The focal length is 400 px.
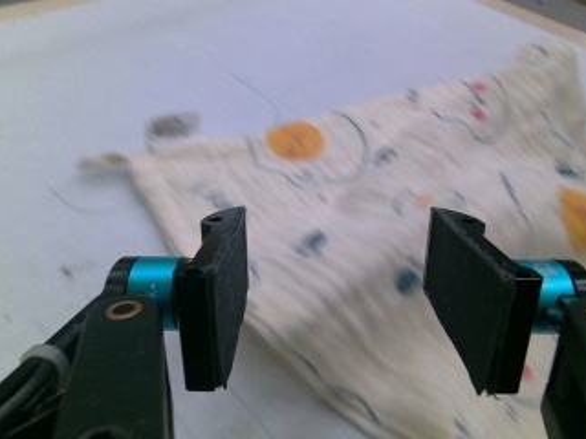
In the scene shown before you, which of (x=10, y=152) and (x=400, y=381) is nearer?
(x=400, y=381)

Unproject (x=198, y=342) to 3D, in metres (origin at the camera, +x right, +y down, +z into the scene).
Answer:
(-0.017, 0.023, 0.073)

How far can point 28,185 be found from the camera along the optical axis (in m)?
0.206

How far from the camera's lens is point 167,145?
0.236 metres

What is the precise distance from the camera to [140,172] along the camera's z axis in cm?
22.0

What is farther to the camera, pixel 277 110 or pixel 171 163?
pixel 277 110

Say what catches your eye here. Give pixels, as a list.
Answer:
- cloth (368, 172)

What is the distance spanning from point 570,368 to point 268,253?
0.139 m

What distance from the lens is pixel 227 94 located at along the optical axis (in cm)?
27.7

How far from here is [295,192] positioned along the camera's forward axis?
0.222 metres

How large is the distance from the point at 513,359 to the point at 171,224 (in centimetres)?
16.4

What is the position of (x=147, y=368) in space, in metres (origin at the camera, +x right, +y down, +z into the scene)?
(-0.020, 0.021, 0.055)

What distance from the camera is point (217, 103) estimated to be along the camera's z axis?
10.57 inches

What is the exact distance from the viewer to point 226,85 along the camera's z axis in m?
0.283

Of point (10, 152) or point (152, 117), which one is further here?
point (152, 117)

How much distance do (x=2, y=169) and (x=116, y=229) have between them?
7.7 centimetres

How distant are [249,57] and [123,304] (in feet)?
0.922

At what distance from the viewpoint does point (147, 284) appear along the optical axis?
77mm
